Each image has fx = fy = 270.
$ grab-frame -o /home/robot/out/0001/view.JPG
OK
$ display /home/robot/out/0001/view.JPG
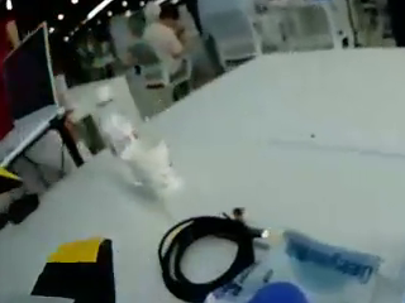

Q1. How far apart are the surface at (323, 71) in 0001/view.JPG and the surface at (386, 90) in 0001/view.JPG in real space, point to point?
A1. 24.6cm

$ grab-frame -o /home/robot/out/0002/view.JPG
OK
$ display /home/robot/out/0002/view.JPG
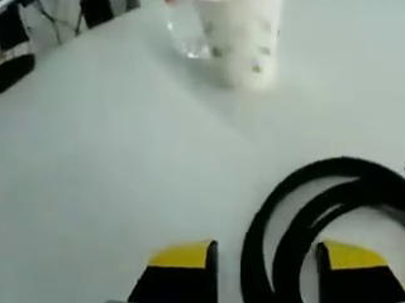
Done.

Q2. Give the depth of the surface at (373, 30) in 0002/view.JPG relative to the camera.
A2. 24.9cm

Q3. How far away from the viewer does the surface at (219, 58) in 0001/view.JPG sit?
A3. 268.2cm

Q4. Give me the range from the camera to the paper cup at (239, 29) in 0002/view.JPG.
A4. 16.9cm

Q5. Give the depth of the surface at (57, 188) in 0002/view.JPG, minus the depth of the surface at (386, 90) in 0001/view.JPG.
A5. -26.0cm

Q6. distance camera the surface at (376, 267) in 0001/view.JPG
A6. 16.3cm

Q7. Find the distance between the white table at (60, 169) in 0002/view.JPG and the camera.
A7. 19.3cm

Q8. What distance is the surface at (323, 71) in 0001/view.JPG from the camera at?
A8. 66.1cm

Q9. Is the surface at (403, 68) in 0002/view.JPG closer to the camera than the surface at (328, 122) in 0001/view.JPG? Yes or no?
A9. yes

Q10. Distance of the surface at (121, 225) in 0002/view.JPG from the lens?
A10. 15.1cm

